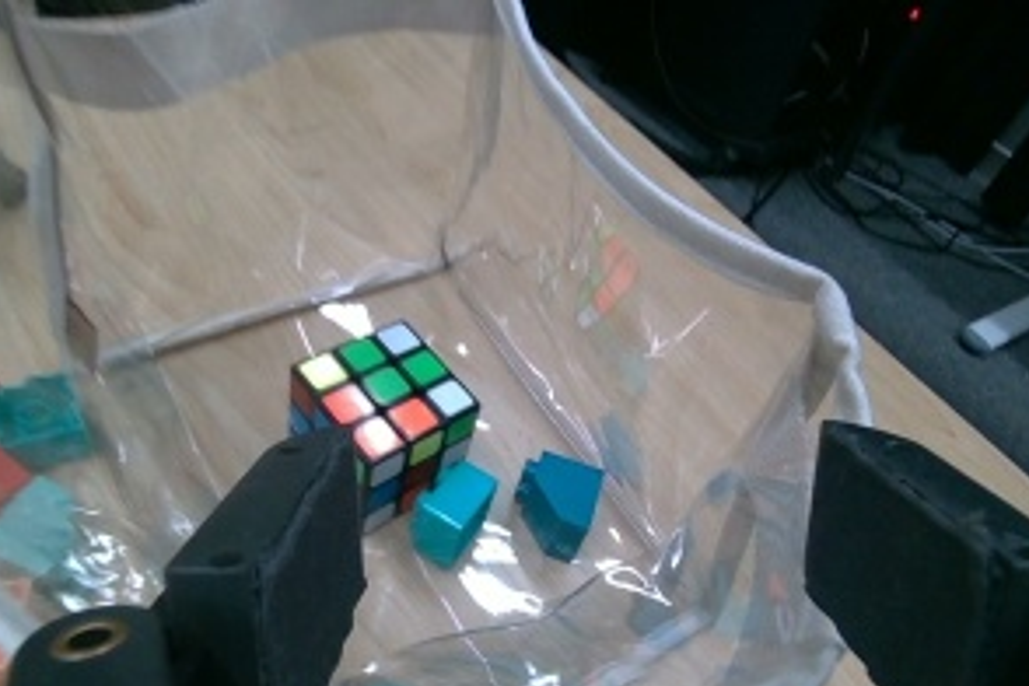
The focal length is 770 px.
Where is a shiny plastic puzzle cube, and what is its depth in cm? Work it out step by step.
Location: (379, 386)
Edges: (332, 350), (433, 479)
Apparent size = √((433 − 332)² + (479 − 350)²) = 164 px
Physical size ≈ 6.7 cm
Distance = focal length × physical size / apparent size = 770 × 6.7 / 164 = 31.5 cm
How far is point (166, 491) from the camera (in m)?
0.319
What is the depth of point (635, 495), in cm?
36.6
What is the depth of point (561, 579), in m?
0.332
